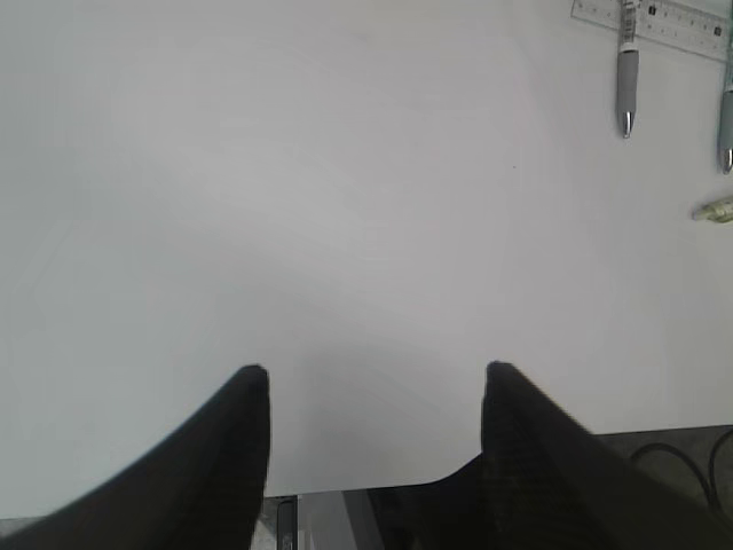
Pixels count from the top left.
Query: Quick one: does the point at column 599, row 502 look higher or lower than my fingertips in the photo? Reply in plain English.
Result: In the photo, the point at column 599, row 502 appears lower than the fingertips.
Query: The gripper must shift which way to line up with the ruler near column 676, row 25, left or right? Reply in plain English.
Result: To bring the tool in line with the ruler near column 676, row 25, nudge it right.
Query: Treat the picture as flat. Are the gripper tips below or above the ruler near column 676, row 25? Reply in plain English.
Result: The gripper tips appear below the ruler near column 676, row 25 in the picture.
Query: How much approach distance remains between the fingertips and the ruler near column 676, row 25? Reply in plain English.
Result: Counting only the direction the gripper points, the ruler near column 676, row 25 is ahead of the jaw tips by 0.309 metres.
